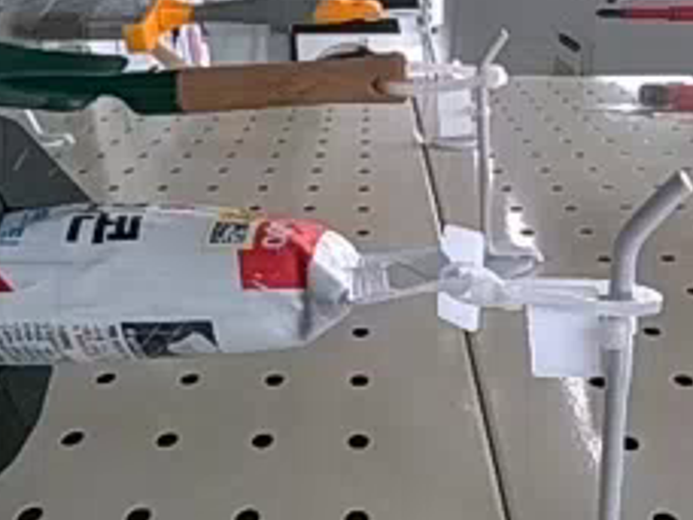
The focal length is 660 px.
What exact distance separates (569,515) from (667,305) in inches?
4.83

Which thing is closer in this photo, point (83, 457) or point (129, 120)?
point (83, 457)

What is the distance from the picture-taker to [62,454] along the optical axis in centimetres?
19.7

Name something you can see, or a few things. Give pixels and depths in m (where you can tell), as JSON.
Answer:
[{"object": "tube", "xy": [165, 284]}, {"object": "metal hook", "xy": [615, 439], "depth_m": 0.128}]

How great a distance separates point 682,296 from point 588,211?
8.7 cm

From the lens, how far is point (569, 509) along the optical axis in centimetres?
17.6

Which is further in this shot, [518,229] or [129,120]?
[129,120]

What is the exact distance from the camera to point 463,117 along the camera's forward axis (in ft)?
0.869

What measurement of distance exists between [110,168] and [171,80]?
0.570 ft

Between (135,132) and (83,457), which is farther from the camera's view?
(135,132)

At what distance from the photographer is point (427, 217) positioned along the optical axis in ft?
1.130

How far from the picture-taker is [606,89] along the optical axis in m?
0.578

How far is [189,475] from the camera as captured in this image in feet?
0.622

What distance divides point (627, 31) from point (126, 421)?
353.9cm

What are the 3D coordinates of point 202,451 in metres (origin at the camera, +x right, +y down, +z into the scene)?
(-0.043, 0.057, 0.197)

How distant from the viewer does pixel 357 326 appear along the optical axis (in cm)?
25.5

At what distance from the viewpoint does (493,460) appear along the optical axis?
0.193m

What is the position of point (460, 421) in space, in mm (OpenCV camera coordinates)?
(36, 50, 207)
